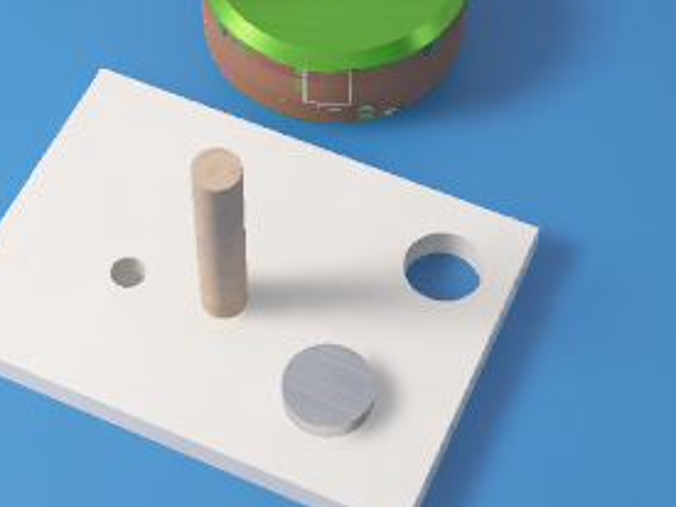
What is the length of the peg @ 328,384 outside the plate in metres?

0.006

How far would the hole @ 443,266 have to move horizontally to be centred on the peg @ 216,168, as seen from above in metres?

0.065

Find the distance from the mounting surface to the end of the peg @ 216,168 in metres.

0.065

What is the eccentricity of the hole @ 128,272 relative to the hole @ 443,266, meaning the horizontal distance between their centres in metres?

0.092

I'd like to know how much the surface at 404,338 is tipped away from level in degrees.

0

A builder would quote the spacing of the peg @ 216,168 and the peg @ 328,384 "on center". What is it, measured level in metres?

0.043

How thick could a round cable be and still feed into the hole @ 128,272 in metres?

0.011

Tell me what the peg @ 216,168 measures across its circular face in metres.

0.014

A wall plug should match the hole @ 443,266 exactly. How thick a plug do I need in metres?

0.024

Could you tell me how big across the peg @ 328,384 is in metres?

0.026

